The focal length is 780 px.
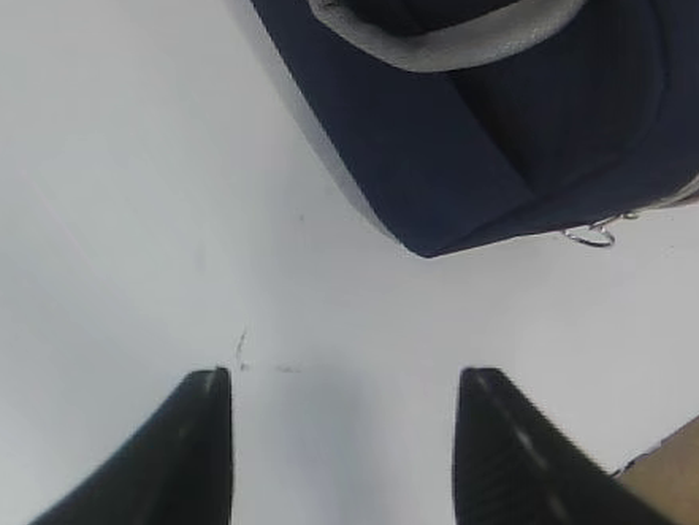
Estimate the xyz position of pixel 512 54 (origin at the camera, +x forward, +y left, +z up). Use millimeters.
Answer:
(244, -51, 65)

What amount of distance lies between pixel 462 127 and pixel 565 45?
2.35 inches

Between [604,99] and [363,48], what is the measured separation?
90 mm

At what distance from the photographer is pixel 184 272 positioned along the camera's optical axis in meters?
0.381

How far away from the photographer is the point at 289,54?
358mm

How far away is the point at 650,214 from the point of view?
1.437 feet

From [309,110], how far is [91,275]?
0.445 ft

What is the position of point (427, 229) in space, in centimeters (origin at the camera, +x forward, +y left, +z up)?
(35.5, -3.5, 1.5)

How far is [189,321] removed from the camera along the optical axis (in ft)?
1.246

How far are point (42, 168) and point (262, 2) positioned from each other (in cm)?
13.2

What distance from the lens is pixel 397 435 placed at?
399 mm

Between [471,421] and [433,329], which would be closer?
[471,421]

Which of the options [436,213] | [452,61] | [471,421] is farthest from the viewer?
[436,213]

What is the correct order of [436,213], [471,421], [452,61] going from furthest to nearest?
[436,213], [452,61], [471,421]

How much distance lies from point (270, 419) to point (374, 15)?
0.667 feet

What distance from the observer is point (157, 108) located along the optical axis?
38.3 centimetres

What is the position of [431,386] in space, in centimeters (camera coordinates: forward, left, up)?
(40.5, -4.2, -6.3)

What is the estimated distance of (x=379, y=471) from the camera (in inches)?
15.59

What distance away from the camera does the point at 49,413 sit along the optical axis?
0.363m

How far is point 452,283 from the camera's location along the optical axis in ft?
1.346

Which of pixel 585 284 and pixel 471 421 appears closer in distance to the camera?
pixel 471 421

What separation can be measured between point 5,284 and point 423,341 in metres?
0.205

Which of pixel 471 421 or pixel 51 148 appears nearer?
pixel 471 421
